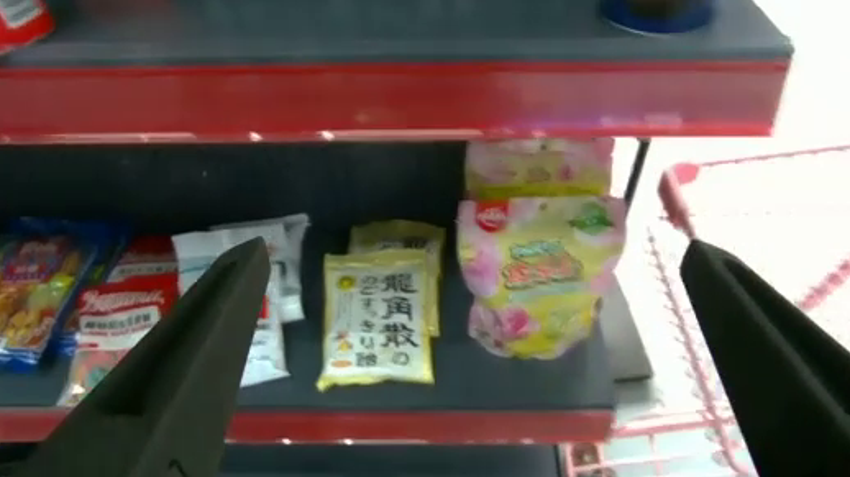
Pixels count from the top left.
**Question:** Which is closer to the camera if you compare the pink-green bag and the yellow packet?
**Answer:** the pink-green bag

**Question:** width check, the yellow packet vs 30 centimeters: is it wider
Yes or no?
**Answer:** no

